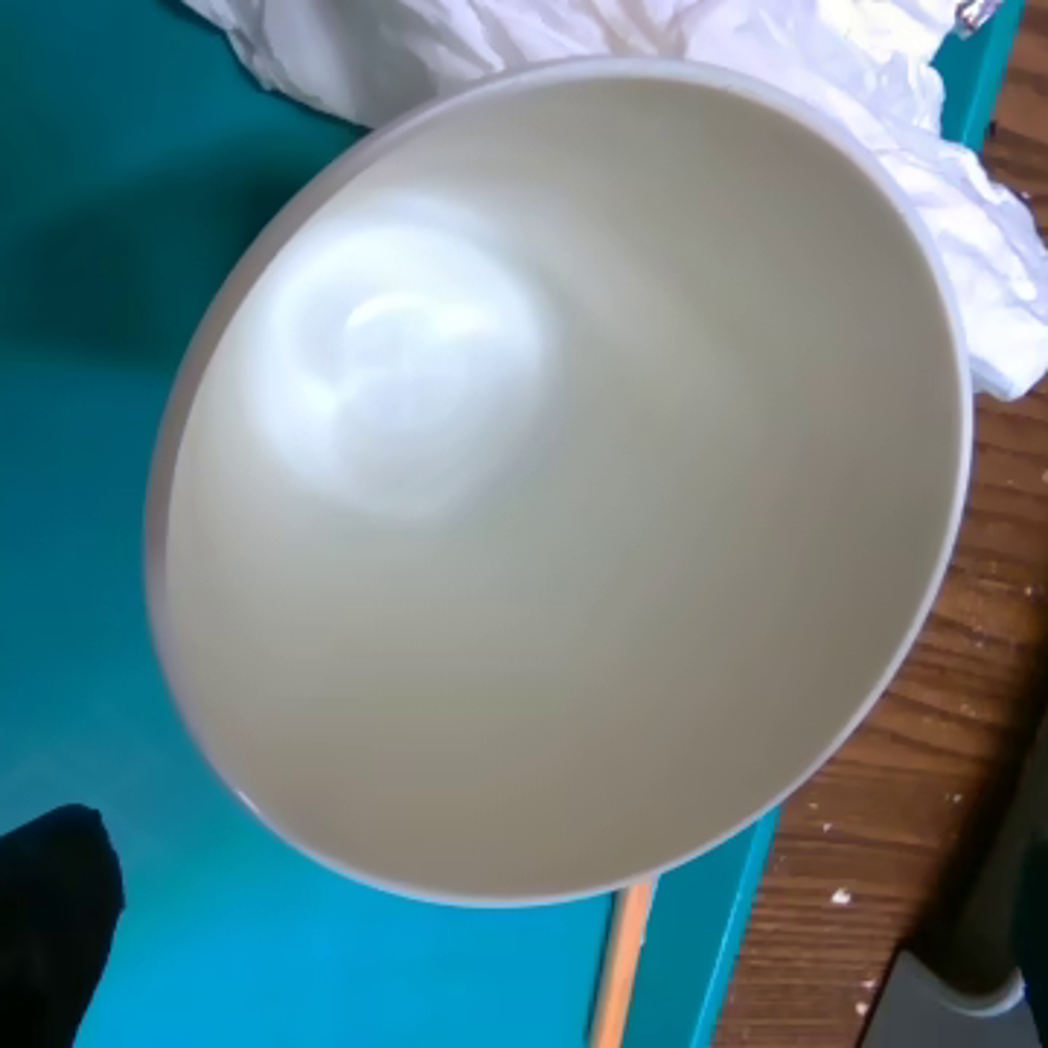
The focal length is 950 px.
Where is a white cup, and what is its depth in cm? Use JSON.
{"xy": [566, 464], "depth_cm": 13.1}
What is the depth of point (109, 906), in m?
0.095
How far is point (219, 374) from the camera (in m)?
0.069
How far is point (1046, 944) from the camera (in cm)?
9.0
